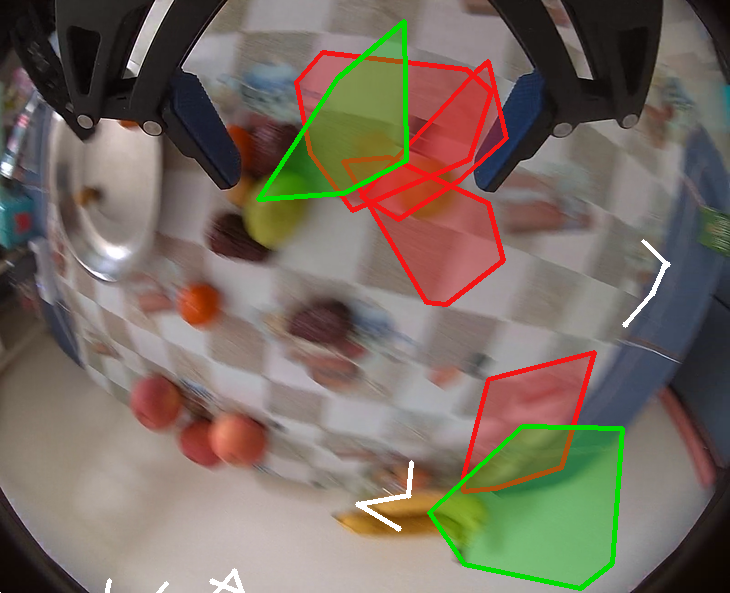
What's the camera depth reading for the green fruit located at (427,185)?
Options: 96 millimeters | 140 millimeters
140 millimeters
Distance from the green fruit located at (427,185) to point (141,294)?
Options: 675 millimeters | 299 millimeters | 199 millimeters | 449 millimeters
299 millimeters
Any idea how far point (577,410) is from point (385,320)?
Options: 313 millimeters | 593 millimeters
313 millimeters
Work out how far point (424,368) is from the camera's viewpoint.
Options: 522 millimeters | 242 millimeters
242 millimeters
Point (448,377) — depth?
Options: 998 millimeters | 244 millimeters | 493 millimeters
244 millimeters
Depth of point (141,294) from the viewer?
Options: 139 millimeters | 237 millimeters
237 millimeters
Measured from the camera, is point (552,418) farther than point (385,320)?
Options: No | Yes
Yes
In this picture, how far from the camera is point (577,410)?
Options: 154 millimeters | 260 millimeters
260 millimeters
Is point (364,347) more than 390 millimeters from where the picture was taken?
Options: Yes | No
No
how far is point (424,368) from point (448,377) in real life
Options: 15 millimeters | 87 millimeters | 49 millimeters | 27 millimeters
27 millimeters
